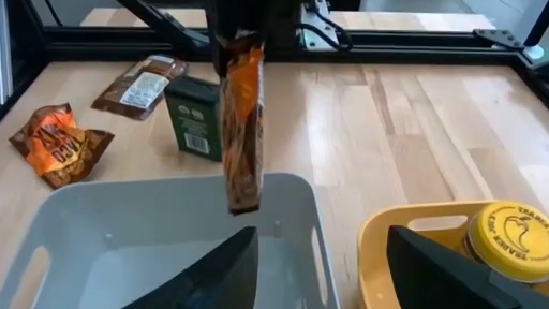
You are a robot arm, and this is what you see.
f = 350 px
Prompt: To slide the yellow-lidded jar toward the centre of the photo, which side of it should I push, left or right?
A) left
B) right
Response: B)

Prompt: Want the yellow-lidded jar closer to the image centre? Push it from which side, left or right?
A) left
B) right
Response: B)

